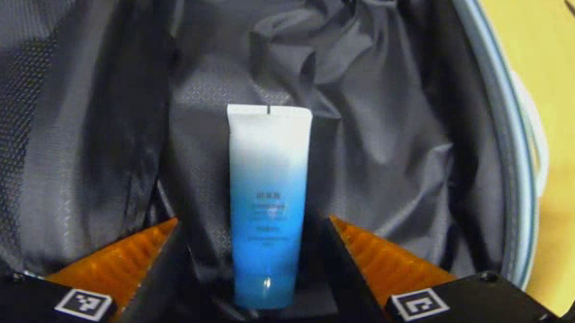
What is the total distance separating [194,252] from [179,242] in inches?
1.05

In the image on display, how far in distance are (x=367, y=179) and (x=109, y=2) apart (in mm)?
178

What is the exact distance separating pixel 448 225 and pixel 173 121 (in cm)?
18.2

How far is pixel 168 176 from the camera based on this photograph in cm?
15.8

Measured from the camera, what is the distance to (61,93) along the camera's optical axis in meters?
0.102

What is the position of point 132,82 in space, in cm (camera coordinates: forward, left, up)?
(13.0, 7.4, 4.0)

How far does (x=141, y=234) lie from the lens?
0.124 meters

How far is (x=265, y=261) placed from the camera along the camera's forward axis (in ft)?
0.460

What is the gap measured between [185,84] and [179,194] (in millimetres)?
72

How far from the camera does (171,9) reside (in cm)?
16.9

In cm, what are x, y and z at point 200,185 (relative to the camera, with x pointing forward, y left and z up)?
(16.2, 4.6, -1.6)

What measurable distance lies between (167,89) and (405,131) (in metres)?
0.151

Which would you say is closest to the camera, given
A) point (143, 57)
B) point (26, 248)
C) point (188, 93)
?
point (26, 248)

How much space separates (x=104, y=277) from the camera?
86 mm

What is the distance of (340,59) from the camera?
198 mm

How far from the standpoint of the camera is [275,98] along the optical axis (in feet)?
0.600

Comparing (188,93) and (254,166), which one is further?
(188,93)

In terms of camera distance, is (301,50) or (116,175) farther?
(301,50)

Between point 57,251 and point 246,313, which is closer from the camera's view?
point 57,251

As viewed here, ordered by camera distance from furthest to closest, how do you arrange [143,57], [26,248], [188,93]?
[188,93]
[143,57]
[26,248]

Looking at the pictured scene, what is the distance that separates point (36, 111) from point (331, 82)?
0.556 feet

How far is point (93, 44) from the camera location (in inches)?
4.22

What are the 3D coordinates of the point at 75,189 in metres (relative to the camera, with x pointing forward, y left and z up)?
(0.100, 0.080, -0.017)
